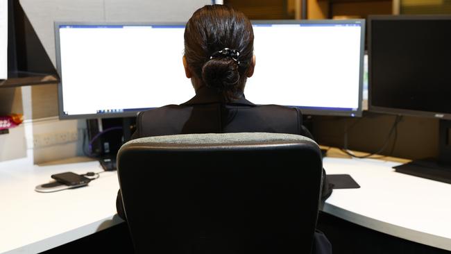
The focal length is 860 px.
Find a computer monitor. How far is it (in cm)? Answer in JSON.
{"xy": [163, 80], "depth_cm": 331.8}
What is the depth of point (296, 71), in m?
3.307
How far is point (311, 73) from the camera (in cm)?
329.0
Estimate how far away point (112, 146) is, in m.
3.461
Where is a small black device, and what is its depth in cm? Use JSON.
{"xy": [71, 179], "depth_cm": 304.9}
